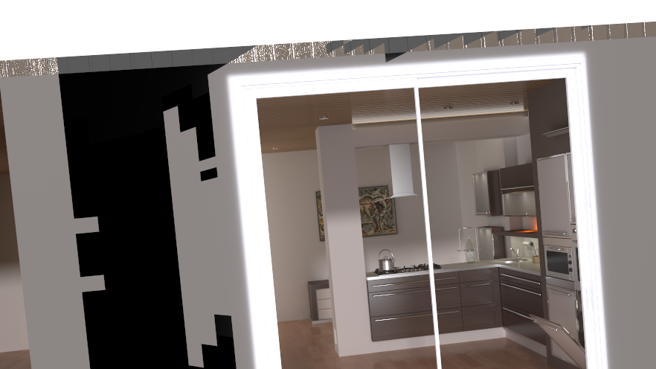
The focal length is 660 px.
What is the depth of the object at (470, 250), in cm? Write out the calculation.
Edges: (469, 238), (470, 262)
Physical span ≈ 30.2 cm
Span in pixels = √((470 − 469)² + (262 − 238)²) = 24 px
Distance = focal length × physical span / span in pixels = 660 × 30.2 / 24 = 830.5 cm
